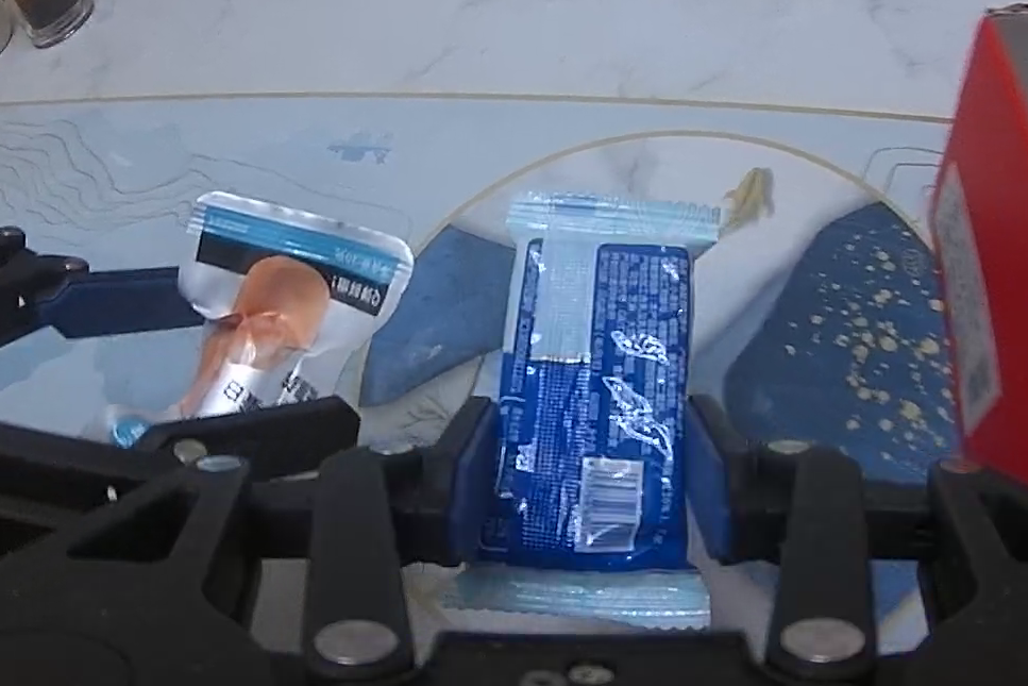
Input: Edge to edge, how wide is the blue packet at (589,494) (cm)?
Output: Approximately 3.5 cm
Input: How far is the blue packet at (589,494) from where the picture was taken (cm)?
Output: Approximately 13.9 cm
